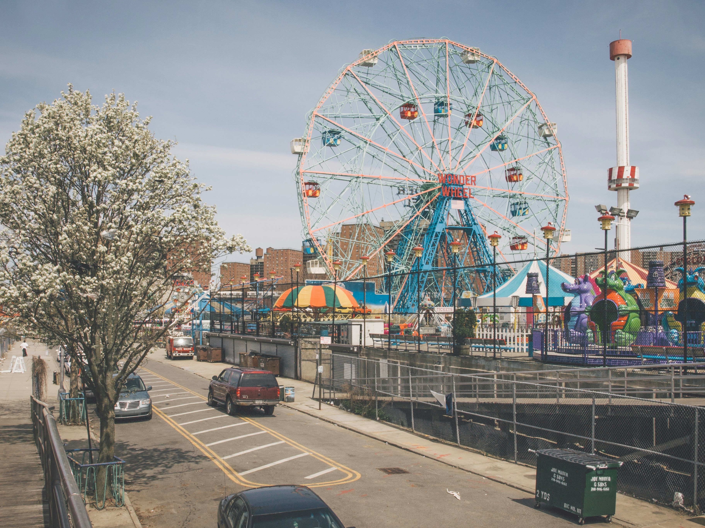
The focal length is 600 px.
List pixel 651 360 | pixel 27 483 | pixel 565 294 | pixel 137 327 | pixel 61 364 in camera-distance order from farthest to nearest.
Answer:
pixel 565 294
pixel 61 364
pixel 651 360
pixel 137 327
pixel 27 483

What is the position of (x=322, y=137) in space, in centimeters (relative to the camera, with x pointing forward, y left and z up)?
(4703, 237, 997)

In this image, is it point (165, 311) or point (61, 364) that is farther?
point (61, 364)

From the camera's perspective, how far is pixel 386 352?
28.5m

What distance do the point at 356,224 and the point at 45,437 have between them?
38.3 m

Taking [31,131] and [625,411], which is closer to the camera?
[31,131]

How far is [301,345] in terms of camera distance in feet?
106

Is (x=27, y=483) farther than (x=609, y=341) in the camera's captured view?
No

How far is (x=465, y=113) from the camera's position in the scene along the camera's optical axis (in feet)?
177

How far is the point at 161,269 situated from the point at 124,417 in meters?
10.4

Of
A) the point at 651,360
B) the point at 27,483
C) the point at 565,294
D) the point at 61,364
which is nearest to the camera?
the point at 27,483

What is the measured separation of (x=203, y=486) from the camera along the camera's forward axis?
12.5m

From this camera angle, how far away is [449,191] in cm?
5256

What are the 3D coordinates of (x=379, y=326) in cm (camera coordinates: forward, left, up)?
(3412, -153, -360)

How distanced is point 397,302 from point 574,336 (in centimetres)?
3032

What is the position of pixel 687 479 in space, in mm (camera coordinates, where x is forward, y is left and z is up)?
(11602, -6521, -4206)

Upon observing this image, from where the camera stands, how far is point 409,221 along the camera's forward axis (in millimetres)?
52188

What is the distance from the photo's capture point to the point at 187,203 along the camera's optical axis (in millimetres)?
12398

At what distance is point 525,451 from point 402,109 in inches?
1538

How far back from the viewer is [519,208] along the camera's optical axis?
54875 mm

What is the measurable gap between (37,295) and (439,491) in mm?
8703

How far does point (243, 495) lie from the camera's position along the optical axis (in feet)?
27.0

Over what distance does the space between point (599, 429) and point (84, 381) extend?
39.0ft
